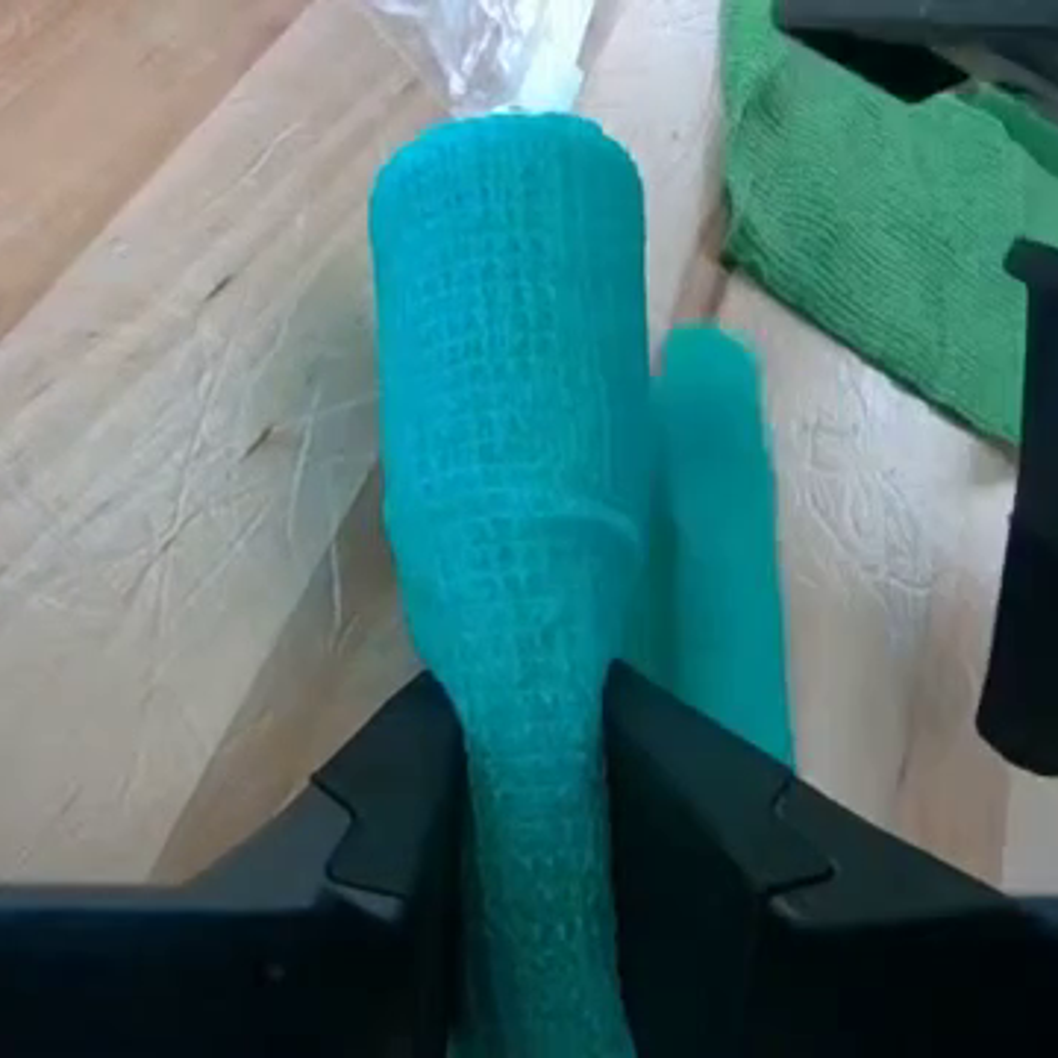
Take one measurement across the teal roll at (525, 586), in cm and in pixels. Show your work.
True span ≈ 2.4 cm
Edge pixels: (404, 592), (636, 581)
Span in the image = √((636 - 404)² + (592 - 581)²) = 232 px
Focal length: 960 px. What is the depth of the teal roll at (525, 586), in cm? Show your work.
Depth = focal length × true span / span in the image = 960 × 2.4 / 232 = 9.9 cm
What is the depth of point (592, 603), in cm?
9.3
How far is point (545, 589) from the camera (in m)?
0.091
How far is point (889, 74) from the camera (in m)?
0.131
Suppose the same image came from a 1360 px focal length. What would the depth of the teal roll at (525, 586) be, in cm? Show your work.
Depth = focal length × true span / span in the image = 1360 × 2.4 / 232 = 14.1 cm
